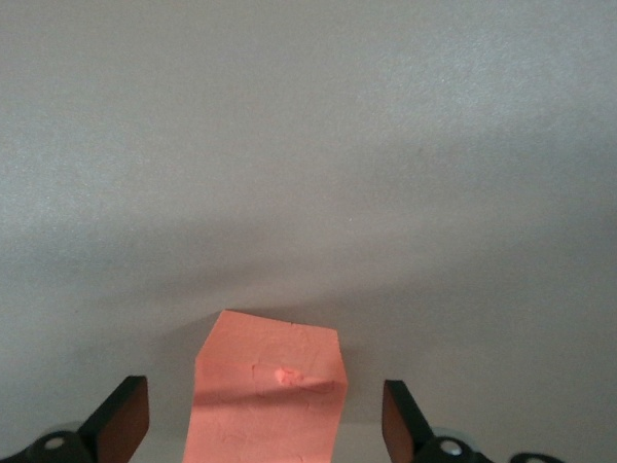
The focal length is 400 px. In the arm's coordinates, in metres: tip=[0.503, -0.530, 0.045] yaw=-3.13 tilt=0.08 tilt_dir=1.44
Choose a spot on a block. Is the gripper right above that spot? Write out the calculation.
Block: pixel (265, 406)
Spot straight below the gripper: (266, 402)
Error right in the picture: about 0.000 m
Error up in the picture: about 0.001 m
Picture right, in the arm's axes = (cos(yaw), sin(yaw)) = (cos(-3.13), sin(-3.13)) = (-1.000, -0.012)
Picture up, in the arm's axes = (-sin(yaw), cos(yaw)) = (0.012, -1.000)
Move = error right * picture right + error up * picture up = 0.000 * (-1.000, -0.012) + 0.001 * (0.012, -1.000) = (0.000, -0.001) m
Goal = tip + move = (0.503, -0.530) + (0.000, -0.001) = (0.503, -0.531) m
Distance to move = sqrt(0.000^2 + (-0.001)^2) = 0.001 m
Lined up (within 0.02 m)? 0.001 < 0.02, so yes
